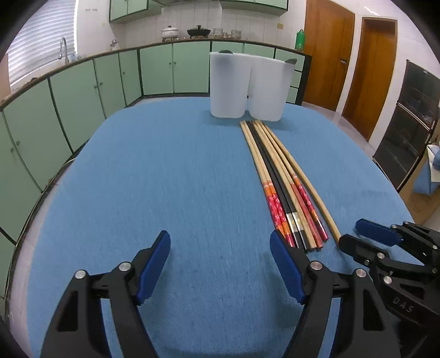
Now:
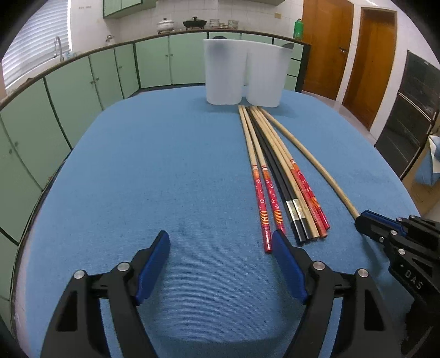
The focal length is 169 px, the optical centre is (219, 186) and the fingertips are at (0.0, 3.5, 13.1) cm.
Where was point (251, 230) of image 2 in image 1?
[253, 241]
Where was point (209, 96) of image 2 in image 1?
[213, 109]
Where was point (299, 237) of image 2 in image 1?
[297, 247]
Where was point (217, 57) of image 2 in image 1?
[223, 71]
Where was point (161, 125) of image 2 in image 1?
[166, 136]
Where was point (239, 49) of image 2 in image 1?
[244, 64]
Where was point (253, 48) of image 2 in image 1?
[257, 62]
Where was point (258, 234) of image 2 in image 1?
[259, 245]
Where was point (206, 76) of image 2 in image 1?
[211, 89]
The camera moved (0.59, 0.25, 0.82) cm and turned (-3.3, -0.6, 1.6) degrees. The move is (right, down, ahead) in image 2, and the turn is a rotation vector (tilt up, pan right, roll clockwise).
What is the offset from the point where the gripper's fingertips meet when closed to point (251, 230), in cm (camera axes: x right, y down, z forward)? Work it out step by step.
Same point in image 1: (253, 241)
Lens distortion: small
Without the rotation = (253, 241) rotated by (3.3, 0.6, -1.6) degrees = (256, 230)
Disparity in x = 256 - 251 = 5 px, too small to triangulate
Depth by eye ~ 12.7 cm
Right of the camera = (x - centre x) * depth / focal length = (251 - 219) * 12.7 / 169 = 2.4 cm
Down from the camera = (y - centre y) * depth / focal length = (230 - 186) * 12.7 / 169 = 3.3 cm
From the fingertips = (right, down, depth) - fingertips = (2.4, 3.3, 12.7) - (0.0, 3.5, 13.1) = (2.4, -0.2, -0.4) cm
If I closed now, would that point be between the fingertips? maybe
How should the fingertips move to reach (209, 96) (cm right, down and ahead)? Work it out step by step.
Same point in image 1: (213, 109)
Lens distortion: too large to triangulate
Depth by eye ~ 26.5 cm
Right of the camera ~ -1.8 cm
Down from the camera ~ -15.8 cm
From the fingertips = (right, down, depth) - fingertips = (-1.8, -15.8, 26.5) - (0.0, 3.5, 13.1) = (-1.8, -19.3, 13.4) cm
If I closed now, would that point be between the fingertips? no
